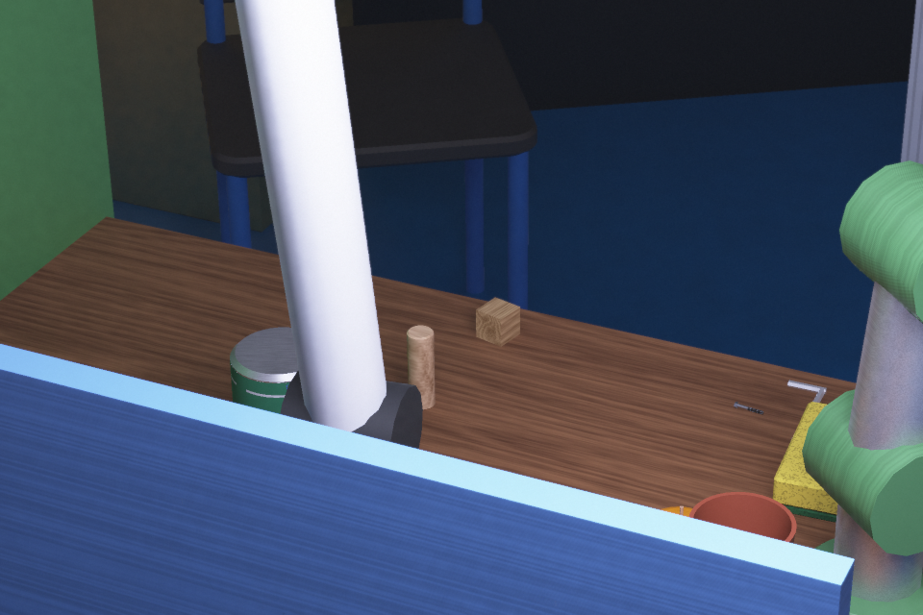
Find the distance between the spot at pixel (856,603) and the camera. Measure in feet.
Answer: about 4.9 feet
Given 3 feet, is the cylinder at (421,362) nearer the camera than that? Yes or no?
Answer: no
Less than 10 feet between the lens and the spot at pixel (140,301)? Yes or no?
Answer: yes
What's the camera's distance to the block at (498,322)? Measure in feet.
Answer: about 6.1 feet
i need the depth for the spot at pixel (852,438)
Measure in feet.
Answer: about 4.8 feet
What's the range from the camera to the spot at pixel (919,505)? Measure in feet.
Answer: about 4.8 feet
Range to the spot at pixel (861,558)? Measure in feet.
Answer: about 4.9 feet
Which one is less deep in the scene, the spot at pixel (218,299) or the spot at pixel (842,372)?
Answer: the spot at pixel (218,299)
